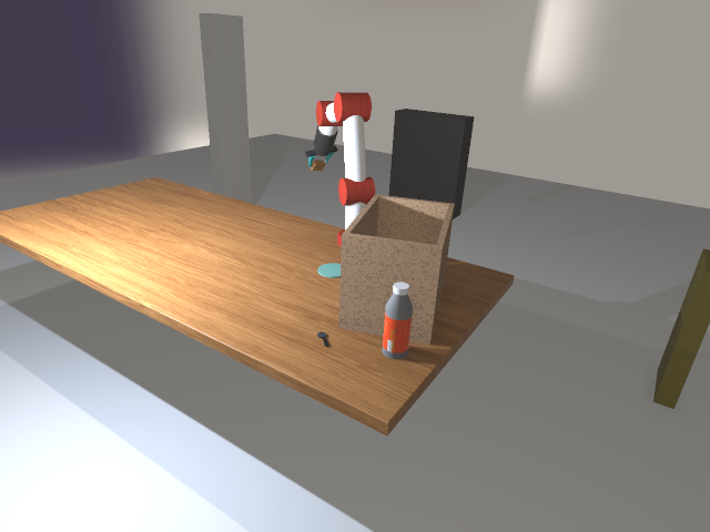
Input: Would you say the surface at (64, 500) or the bottle at (397, 323) is farther from the camera?
A. the bottle at (397, 323) B. the surface at (64, 500)
Output: B.
Input: Could you estimate how far the surface at (428, 242) is from the camera?
A. 200 centimeters B. 75 centimeters C. 46 centimeters D. 122 centimeters
Output: D.
Input: Is the gap between the camera and the surface at (363, 203) smaller than 60 centimeters?
A. No B. Yes
Output: A.
Input: Which one's further back, the surface at (332, 299) or the surface at (347, 131)?
A. the surface at (332, 299) B. the surface at (347, 131)
Output: B.
Input: Along the viewing direction, how far away is the surface at (371, 184)?
A. 86 centimeters B. 139 centimeters
Output: B.
Input: What's the depth to the surface at (458, 378)?
A. 139 centimeters B. 203 centimeters
Output: B.
Input: How distant is the bottle at (397, 323) from the surface at (458, 378)?
A. 122 centimeters B. 70 centimeters
Output: A.
Input: I'd like to know the distance between the surface at (363, 203) and the surface at (371, 184).
A. 6 centimeters B. 4 centimeters C. 10 centimeters
Output: A.
